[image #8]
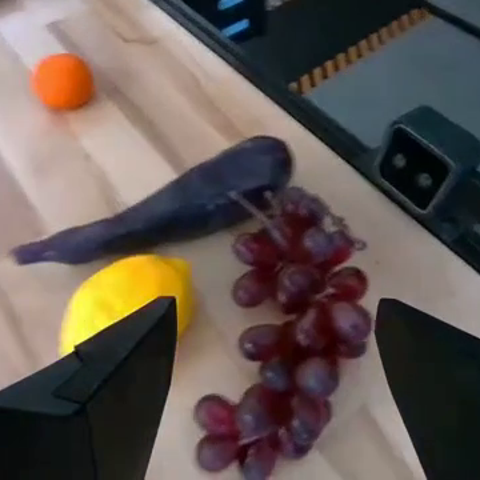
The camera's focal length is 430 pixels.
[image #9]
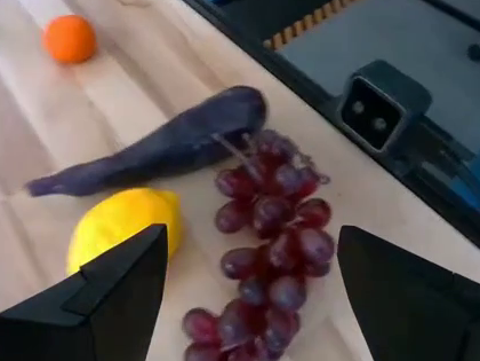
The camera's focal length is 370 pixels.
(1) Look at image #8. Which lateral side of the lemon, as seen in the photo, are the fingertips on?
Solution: right
